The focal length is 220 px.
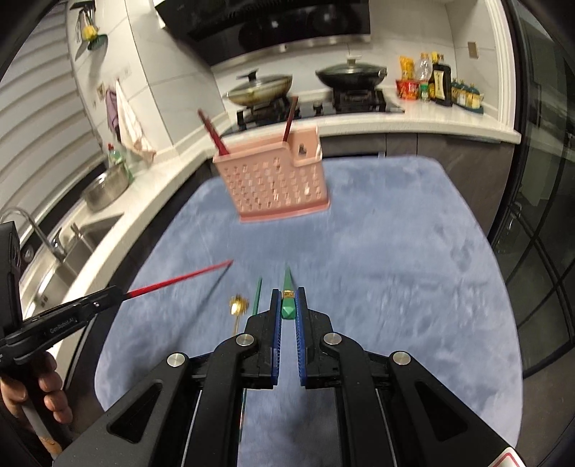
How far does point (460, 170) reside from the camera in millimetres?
655

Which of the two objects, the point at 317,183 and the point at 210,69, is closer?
the point at 317,183

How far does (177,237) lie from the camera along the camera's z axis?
1.564ft

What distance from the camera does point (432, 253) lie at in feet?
0.949

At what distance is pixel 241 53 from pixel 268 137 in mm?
959

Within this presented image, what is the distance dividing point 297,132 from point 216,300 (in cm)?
31.9

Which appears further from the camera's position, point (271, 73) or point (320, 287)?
point (271, 73)

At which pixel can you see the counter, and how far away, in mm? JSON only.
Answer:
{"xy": [413, 122], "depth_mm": 580}

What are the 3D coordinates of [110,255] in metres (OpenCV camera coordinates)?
(-0.422, 0.034, 0.401)

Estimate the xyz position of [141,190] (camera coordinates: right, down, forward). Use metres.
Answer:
(-0.515, -0.177, 0.641)

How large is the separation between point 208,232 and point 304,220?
20.9 centimetres

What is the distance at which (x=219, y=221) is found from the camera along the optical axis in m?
0.477

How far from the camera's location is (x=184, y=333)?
0.294 metres

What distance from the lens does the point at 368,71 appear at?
0.636 meters

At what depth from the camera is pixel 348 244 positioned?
345 millimetres

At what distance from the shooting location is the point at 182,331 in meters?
0.297

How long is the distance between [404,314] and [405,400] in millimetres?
231

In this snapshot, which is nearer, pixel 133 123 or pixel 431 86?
pixel 133 123

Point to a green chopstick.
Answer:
(288, 287)
